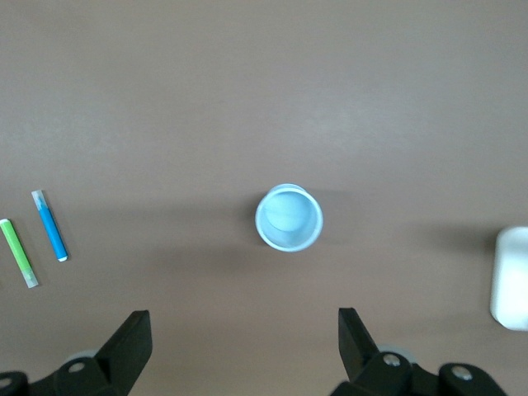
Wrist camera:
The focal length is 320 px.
How far are you from the blue cup? Measure from the fingertips.
A) 36.0 cm
B) 74.5 cm
Answer: A) 36.0 cm
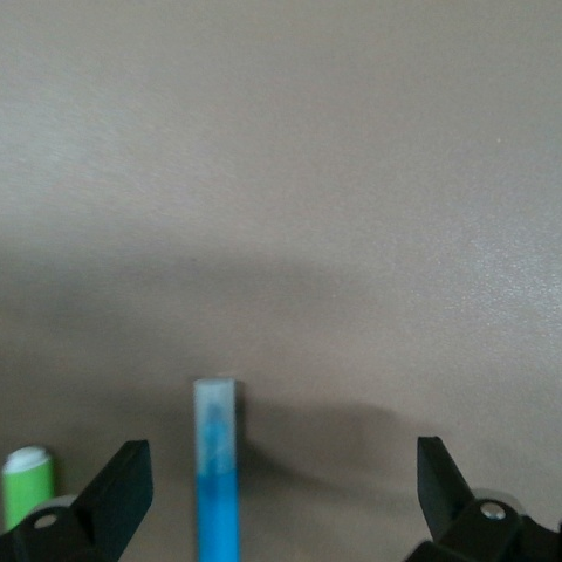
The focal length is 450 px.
How far are you from the blue marker @ (213, 392)? Measure from the fingertips.
A) 5.2 cm
B) 7.8 cm
C) 2.4 cm
D) 3.5 cm
Answer: D) 3.5 cm
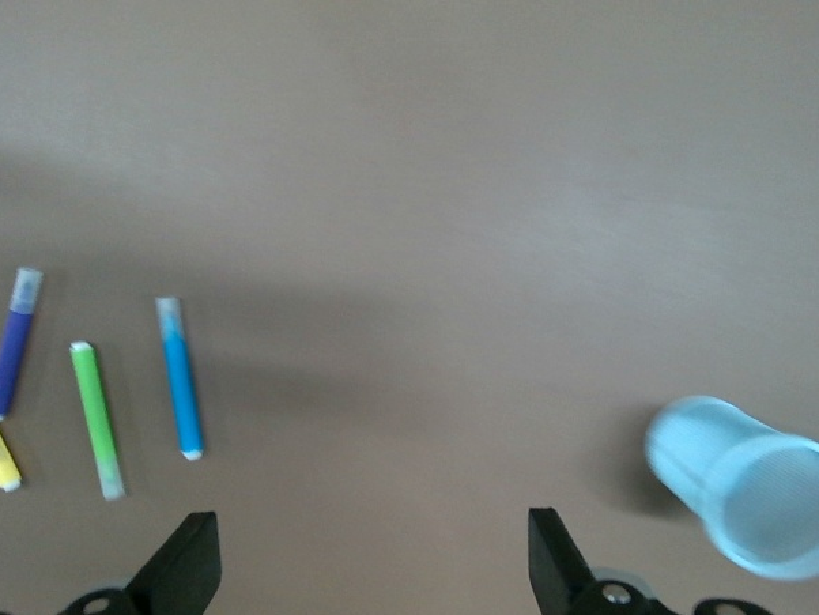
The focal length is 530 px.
How far are you from the blue cup? Measure from the fingertips.
A) 320.8 cm
B) 149.9 cm
C) 70.0 cm
D) 32.7 cm
Answer: D) 32.7 cm
